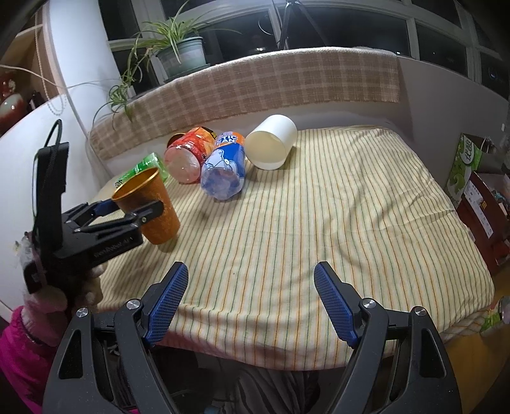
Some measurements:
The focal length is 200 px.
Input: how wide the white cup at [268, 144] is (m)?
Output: 0.067 meters
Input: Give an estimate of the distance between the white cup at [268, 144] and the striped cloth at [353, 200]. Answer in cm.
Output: 15.2 centimeters
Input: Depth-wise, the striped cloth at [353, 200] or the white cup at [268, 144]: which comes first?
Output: the striped cloth
